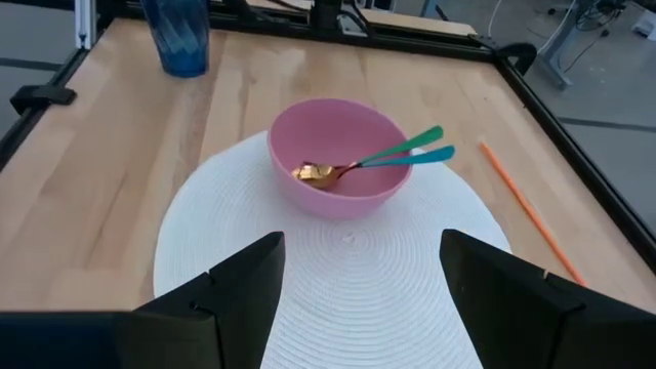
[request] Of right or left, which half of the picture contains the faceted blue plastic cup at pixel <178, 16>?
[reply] Left.
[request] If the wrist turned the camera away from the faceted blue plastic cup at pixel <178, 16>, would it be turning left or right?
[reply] Right.
